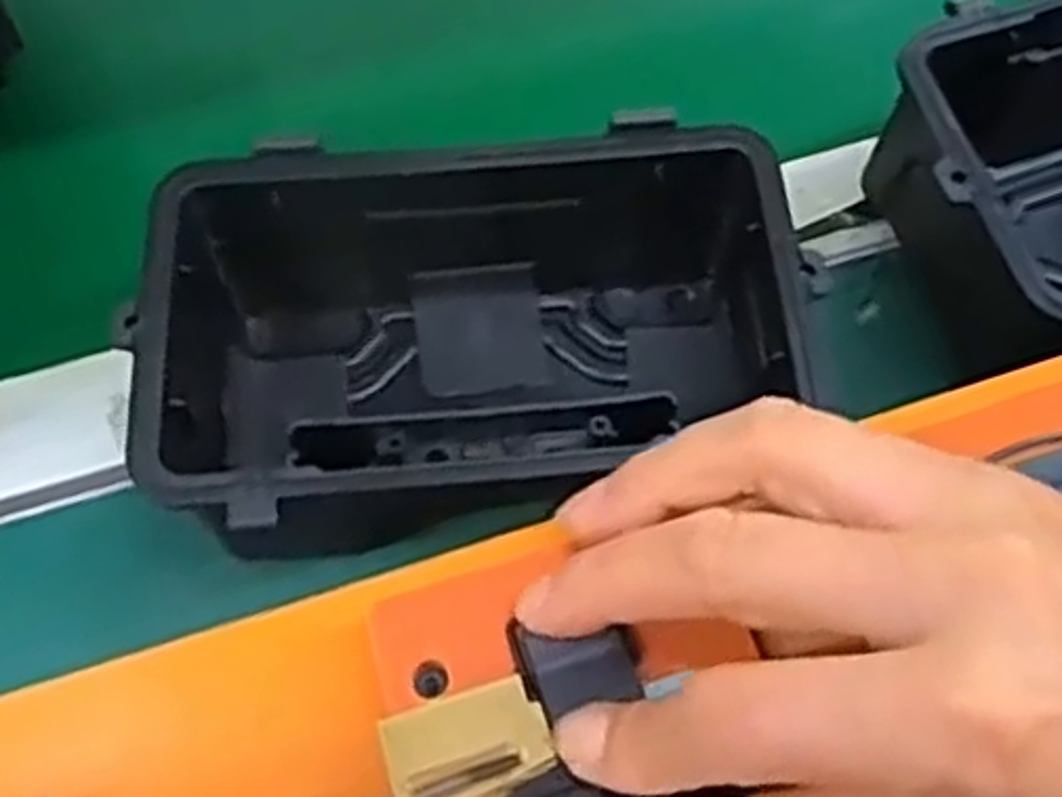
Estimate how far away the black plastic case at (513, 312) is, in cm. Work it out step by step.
Edges: (132, 369), (803, 311)
Physical size ≈ 19.7 cm
Size in the image = √((803 − 132)² + (369 − 311)²) = 674 px
Focal length ≈ 1250 px
Distance = focal length × physical size / size in the image = 1250 × 19.7 / 674 = 36.5 cm
